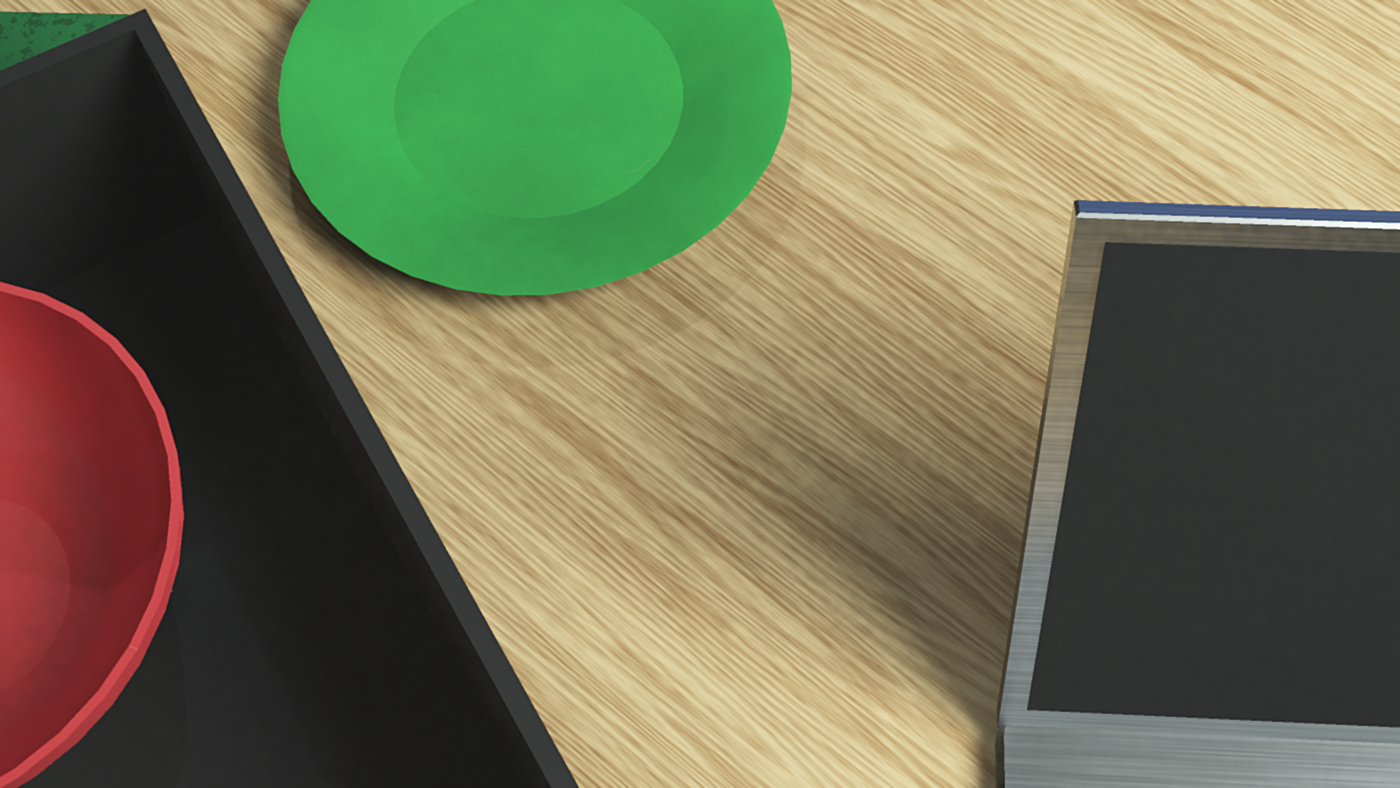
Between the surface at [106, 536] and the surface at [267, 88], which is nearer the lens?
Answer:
The surface at [106, 536]
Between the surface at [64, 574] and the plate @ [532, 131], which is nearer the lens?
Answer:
The surface at [64, 574]
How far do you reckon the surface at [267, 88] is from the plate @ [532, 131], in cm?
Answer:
Roughly 12 cm
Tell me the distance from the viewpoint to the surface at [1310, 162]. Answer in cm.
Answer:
Roughly 81 cm
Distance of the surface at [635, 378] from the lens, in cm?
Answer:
Roughly 76 cm
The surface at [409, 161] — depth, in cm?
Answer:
Roughly 81 cm
